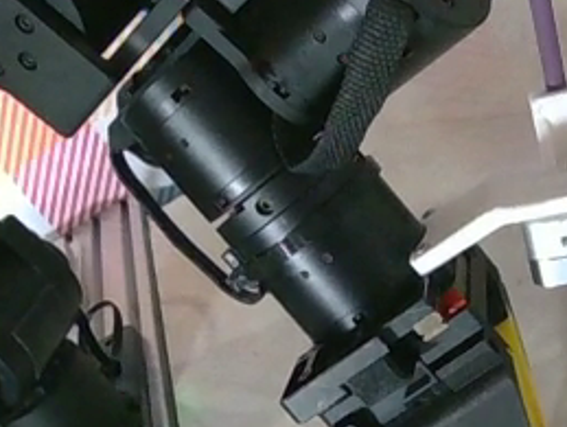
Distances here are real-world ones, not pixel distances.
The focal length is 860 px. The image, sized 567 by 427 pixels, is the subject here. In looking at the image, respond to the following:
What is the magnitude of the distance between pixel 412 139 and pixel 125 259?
247 mm

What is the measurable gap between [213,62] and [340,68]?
42 mm

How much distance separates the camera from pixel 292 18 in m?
0.235

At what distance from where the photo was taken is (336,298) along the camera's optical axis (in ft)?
0.881

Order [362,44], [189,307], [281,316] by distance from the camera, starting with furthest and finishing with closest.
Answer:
[189,307] > [281,316] > [362,44]

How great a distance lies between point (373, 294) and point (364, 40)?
0.082 metres

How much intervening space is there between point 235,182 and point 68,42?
6.3cm

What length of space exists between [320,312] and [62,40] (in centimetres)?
11.3

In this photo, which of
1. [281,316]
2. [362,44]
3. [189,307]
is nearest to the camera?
[362,44]

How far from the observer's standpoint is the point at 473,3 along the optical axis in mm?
245

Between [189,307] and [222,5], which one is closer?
[222,5]

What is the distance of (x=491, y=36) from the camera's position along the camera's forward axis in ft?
2.167

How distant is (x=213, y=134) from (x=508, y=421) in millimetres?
128

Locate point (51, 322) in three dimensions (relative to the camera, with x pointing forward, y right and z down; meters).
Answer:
(0.444, -0.119, 0.056)

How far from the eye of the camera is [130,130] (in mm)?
274

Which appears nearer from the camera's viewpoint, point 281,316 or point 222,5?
point 222,5

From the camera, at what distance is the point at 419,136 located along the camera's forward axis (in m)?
0.598

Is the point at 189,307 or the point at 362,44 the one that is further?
the point at 189,307

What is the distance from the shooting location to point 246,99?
0.846ft

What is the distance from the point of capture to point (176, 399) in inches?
20.15

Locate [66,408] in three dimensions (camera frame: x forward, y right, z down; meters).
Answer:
(0.456, -0.114, 0.103)

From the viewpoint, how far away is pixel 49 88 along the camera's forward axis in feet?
0.859

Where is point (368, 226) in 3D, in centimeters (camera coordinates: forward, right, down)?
(26.8, 2.7, 0.4)
